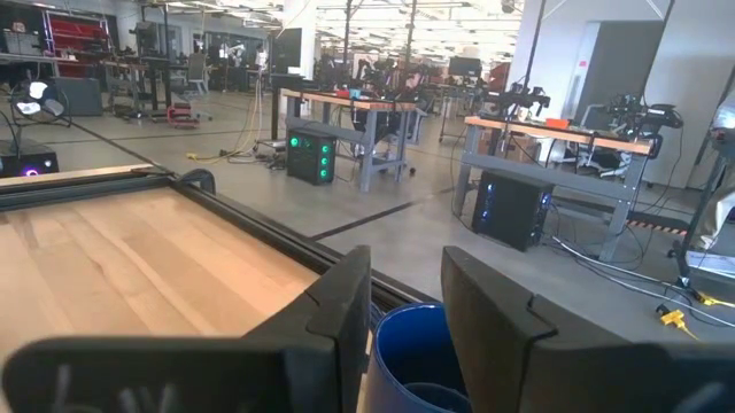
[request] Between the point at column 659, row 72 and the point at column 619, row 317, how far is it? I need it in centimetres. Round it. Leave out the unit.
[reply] 307
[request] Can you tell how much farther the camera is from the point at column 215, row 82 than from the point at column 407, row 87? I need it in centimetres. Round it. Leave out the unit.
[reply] 123
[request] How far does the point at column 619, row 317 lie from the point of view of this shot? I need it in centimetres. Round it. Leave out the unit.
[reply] 200
